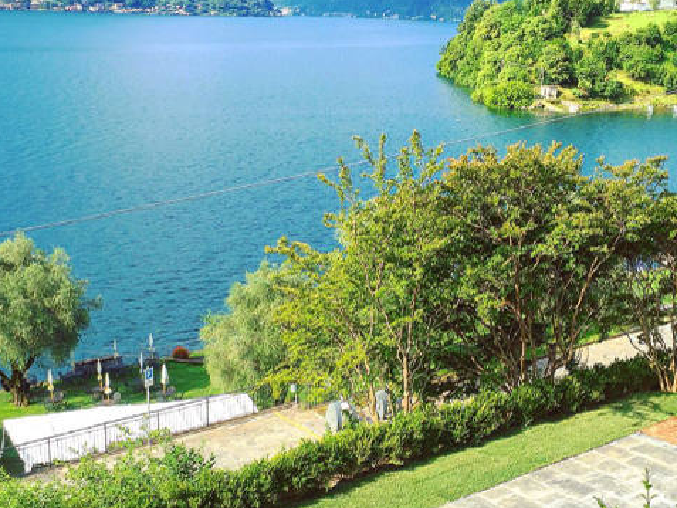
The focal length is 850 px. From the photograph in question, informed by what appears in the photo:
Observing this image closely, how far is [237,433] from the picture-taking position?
18156mm

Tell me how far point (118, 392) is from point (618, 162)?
42.1 meters

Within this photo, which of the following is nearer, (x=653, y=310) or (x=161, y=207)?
(x=653, y=310)

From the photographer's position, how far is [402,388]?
17152 mm

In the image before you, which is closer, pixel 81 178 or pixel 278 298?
pixel 278 298

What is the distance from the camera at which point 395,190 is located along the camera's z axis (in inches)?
649

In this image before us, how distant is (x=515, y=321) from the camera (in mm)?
17323

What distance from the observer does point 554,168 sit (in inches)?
620

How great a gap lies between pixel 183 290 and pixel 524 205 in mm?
25947

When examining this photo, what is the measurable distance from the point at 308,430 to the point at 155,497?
6.58m

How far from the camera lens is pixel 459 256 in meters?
15.7

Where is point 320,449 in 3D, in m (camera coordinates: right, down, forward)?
(-0.30, 3.18, 13.71)

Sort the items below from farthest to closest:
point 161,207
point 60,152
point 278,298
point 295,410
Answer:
point 60,152, point 161,207, point 278,298, point 295,410

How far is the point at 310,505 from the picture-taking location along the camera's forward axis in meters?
13.2

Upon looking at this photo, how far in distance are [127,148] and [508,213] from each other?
50.6 metres

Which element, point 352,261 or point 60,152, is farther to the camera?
point 60,152

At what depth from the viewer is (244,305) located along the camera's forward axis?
26884 millimetres

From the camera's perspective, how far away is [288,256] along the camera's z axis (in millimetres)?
16498

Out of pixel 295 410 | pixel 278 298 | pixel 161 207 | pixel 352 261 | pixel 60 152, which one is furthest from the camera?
pixel 60 152

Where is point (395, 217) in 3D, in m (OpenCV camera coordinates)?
(0.99, -0.62, 14.96)

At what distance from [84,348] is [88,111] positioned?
46.9 metres

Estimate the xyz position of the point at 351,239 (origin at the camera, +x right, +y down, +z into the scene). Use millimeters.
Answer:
(232, -261, 15512)

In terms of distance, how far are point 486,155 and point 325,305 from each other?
13.4 ft
